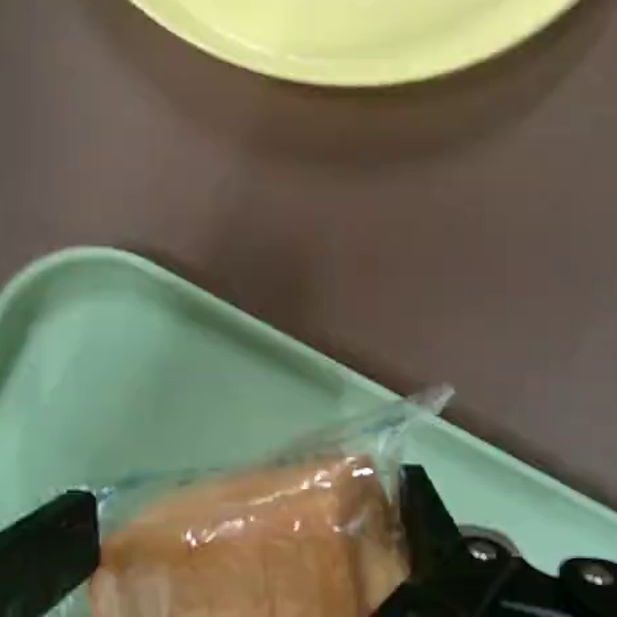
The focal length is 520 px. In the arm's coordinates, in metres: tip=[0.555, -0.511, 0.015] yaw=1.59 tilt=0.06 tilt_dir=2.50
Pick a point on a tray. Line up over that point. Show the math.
Tray: pixel (101, 364)
Where the gripper would land: (246, 472)
Offset right in the image ≈ -0.046 m
Offset up in the image ≈ 0.031 m
Image right, in the arm's axes = (cos(yaw), sin(yaw)) = (cos(1.59), sin(1.59)) = (-0.019, 1.000)
Image up, in the arm's axes = (-sin(yaw), cos(yaw)) = (-1.000, -0.019)
Move = offset right · image right + offset up · image up = -0.046 · (-0.019, 1.000) + 0.031 · (-1.000, -0.019) = (-0.030, -0.047) m
Target = tip + move = (0.555, -0.511) + (-0.030, -0.047) = (0.525, -0.558) m
Distance to move = √((-0.030)² + (-0.047)²) = 0.056 m
Lined up before the move (within 0.02 m)? 0.056 ≥ 0.02, so no
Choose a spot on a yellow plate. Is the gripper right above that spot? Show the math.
Yellow plate: pixel (341, 31)
Where the gripper would land: (246, 472)
Offset right in the image ≈ 0.029 m
Offset up in the image ≈ 0.133 m
Image right, in the arm's axes = (cos(yaw), sin(yaw)) = (cos(1.59), sin(1.59)) = (-0.019, 1.000)
Image up, in the arm's axes = (-sin(yaw), cos(yaw)) = (-1.000, -0.019)
Move = offset right · image right + offset up · image up = 0.029 · (-0.019, 1.000) + 0.133 · (-1.000, -0.019) = (-0.134, 0.026) m
Target = tip + move = (0.555, -0.511) + (-0.134, 0.026) = (0.421, -0.485) m
Distance to move = √((-0.134)² + 0.026²) = 0.136 m
Lined up (within 0.02 m)? 0.136 ≥ 0.02, so no
